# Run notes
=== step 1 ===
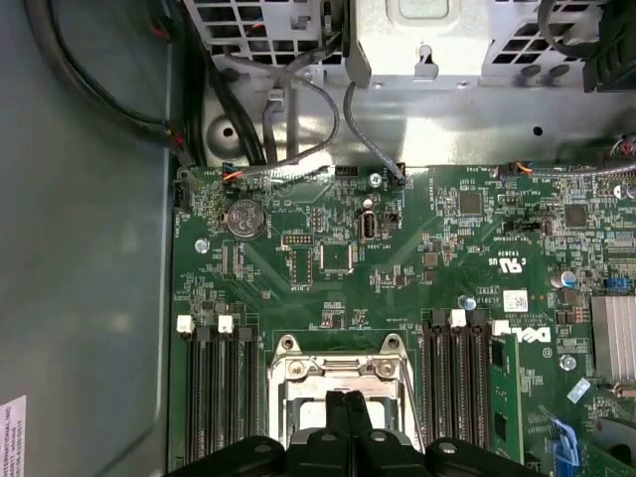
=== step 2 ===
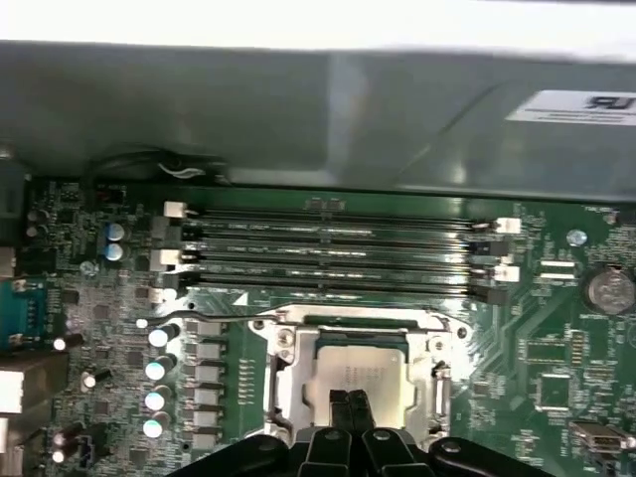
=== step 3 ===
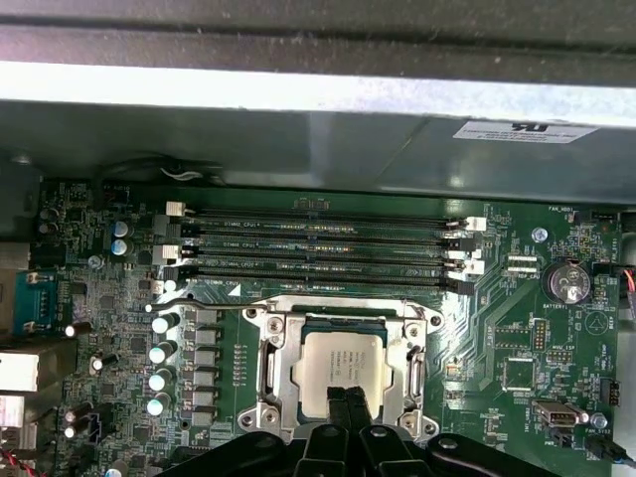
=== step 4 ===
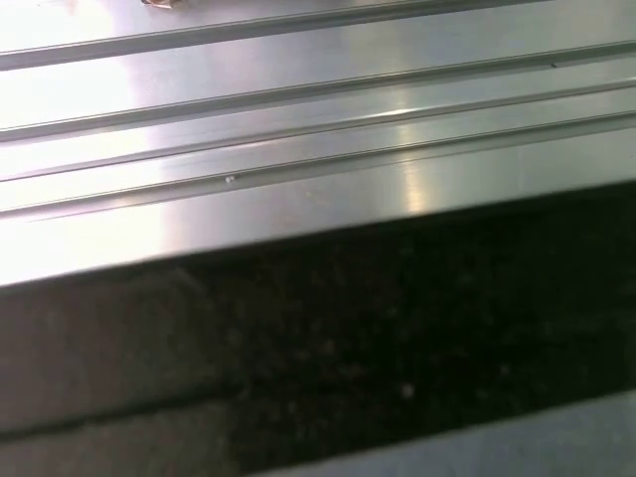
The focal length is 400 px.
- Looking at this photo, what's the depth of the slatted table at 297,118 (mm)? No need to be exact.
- 205 millimetres
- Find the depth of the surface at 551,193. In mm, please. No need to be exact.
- 209 millimetres
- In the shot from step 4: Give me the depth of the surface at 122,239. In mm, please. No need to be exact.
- 192 millimetres
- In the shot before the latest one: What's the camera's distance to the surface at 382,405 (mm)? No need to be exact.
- 194 millimetres
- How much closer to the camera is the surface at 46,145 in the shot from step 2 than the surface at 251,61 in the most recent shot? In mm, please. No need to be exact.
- 73 millimetres
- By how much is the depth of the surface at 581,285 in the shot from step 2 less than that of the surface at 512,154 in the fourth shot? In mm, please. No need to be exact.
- 31 millimetres
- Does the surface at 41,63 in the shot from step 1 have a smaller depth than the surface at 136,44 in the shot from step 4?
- yes
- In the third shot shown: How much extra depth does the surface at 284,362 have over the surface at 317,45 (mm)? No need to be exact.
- 140 millimetres
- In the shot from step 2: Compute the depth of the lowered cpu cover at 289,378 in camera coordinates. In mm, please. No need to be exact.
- 175 millimetres
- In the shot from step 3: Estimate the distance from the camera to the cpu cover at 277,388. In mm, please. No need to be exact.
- 194 millimetres
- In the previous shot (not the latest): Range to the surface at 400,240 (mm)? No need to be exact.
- 200 millimetres
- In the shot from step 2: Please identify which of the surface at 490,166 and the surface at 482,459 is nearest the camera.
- the surface at 482,459
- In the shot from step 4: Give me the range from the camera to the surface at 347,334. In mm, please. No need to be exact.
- 189 millimetres
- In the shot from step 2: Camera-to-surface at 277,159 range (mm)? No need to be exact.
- 143 millimetres
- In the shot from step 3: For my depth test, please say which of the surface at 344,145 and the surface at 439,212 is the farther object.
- the surface at 439,212
